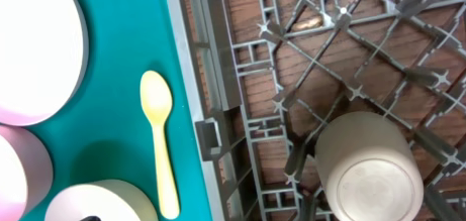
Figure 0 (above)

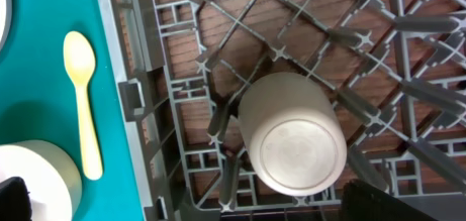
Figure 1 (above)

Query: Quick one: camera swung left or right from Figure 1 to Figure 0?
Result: left
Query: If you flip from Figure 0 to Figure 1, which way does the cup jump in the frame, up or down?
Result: up
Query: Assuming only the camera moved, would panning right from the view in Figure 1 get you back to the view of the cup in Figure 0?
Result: no
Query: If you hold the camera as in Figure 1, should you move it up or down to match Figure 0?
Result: up
